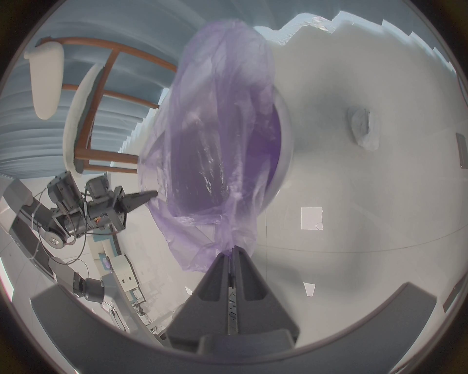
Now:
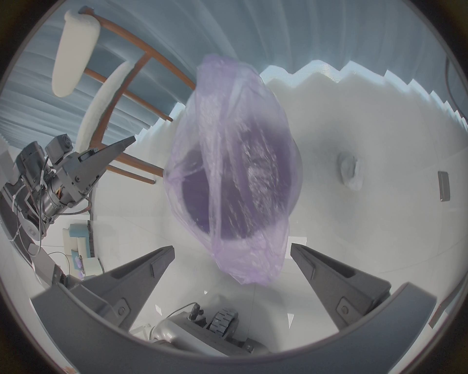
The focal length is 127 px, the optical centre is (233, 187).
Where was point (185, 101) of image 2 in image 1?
[169, 85]
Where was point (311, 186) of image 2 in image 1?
[318, 149]
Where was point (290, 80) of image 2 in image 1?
[277, 36]
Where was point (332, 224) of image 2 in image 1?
[348, 192]
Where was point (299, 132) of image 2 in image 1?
[296, 89]
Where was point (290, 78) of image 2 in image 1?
[277, 35]
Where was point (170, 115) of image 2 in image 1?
[158, 103]
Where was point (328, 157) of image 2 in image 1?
[335, 113]
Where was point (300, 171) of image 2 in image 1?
[304, 133]
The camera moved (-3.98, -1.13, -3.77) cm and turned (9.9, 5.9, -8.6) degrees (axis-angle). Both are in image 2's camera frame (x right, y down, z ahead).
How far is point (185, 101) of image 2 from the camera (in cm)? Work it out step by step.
Match in image 1: (169, 85)
Lens distortion: too large to triangulate
Estimated depth ≈ 62.9 cm
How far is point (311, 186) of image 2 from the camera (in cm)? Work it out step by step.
Match in image 1: (318, 149)
Lens distortion: too large to triangulate
Estimated depth ≈ 35.4 cm
